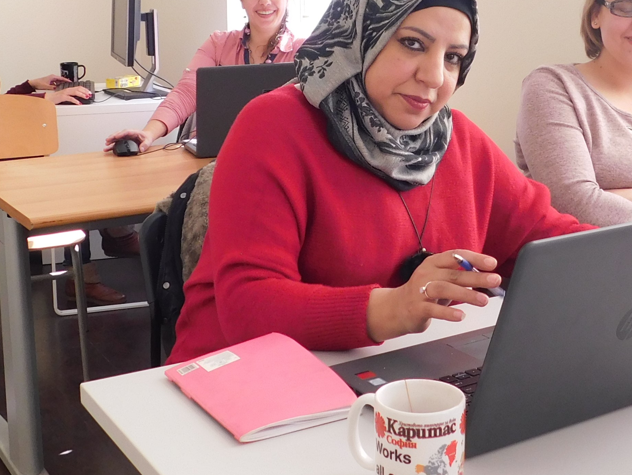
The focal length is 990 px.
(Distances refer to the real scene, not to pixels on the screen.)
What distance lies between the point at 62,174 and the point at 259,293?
1.53 meters

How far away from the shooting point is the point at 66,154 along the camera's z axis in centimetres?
362

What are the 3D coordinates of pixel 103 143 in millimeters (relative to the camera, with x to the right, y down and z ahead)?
(-862, -385, 4020)

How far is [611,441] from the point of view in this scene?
112 centimetres

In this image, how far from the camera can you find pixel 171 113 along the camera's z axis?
11.2 ft

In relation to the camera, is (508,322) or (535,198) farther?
(535,198)

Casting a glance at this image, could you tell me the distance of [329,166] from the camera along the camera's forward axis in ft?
4.89

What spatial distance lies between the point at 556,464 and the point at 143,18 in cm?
366

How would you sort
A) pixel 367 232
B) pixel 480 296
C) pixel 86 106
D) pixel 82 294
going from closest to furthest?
pixel 480 296, pixel 367 232, pixel 82 294, pixel 86 106

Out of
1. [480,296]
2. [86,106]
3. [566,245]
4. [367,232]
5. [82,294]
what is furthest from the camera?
[86,106]

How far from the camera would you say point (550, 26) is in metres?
2.59

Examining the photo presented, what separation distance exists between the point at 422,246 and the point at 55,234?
1.40m

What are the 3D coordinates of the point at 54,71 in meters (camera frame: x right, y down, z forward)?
(-1.36, -0.87, 5.13)

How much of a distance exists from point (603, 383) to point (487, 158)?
1.99 feet

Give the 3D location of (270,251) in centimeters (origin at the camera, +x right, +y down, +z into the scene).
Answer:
(-6, 2, 143)

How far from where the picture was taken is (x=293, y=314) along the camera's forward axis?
1.35m

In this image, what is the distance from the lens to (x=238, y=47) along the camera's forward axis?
3.51 meters

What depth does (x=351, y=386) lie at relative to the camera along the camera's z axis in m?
1.25

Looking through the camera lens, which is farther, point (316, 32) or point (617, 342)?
point (316, 32)

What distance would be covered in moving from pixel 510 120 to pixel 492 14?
32 centimetres

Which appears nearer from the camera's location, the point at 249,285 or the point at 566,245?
the point at 566,245

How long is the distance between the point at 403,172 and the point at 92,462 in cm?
155

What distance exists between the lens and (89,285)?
419 cm
